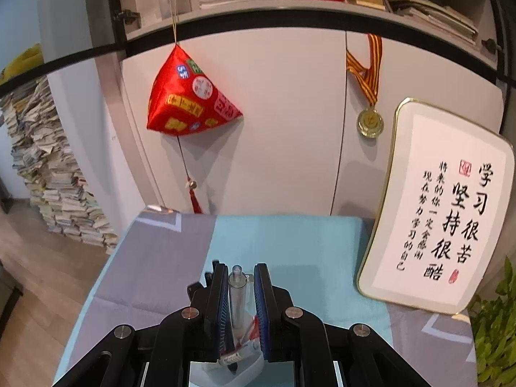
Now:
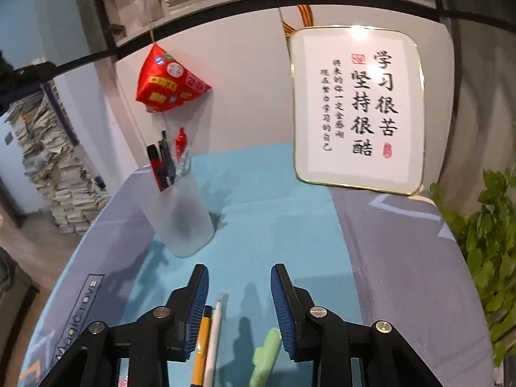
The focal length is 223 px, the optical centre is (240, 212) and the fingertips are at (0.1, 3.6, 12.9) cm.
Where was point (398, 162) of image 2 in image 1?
[457, 288]
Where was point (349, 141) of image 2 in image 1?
[425, 263]
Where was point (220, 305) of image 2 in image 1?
out of view
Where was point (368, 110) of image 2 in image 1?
[454, 234]
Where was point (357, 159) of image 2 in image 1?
[424, 282]
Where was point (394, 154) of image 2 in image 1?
[457, 280]
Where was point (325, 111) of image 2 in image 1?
[413, 226]
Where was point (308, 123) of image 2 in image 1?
[390, 235]
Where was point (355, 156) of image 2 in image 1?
[424, 279]
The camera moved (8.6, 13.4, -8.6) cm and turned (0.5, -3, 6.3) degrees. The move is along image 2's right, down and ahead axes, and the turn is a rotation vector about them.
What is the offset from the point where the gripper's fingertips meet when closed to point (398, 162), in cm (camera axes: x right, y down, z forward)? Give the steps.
Match in image 1: (457, 288)
Lens distortion: too large to triangulate
Estimated depth ≈ 24.0 cm
Right of the camera ≈ 21.2 cm
Down from the camera ≈ -6.7 cm
Offset = (right, down, depth) - fingertips = (21.2, -6.7, 24.0) - (0.1, 3.6, 12.9) = (21.1, -10.3, 11.1) cm
Is that point where the fingertips would close? no
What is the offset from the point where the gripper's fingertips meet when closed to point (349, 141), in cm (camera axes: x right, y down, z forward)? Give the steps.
Match in image 1: (425, 263)
Lens distortion: too large to triangulate
Estimated depth ≈ 26.6 cm
Right of the camera ≈ 14.8 cm
Down from the camera ≈ -9.7 cm
Offset = (right, down, depth) - fingertips = (14.8, -9.7, 26.6) - (0.1, 3.6, 12.9) = (14.7, -13.3, 13.7) cm
Is that point where the fingertips would close? no
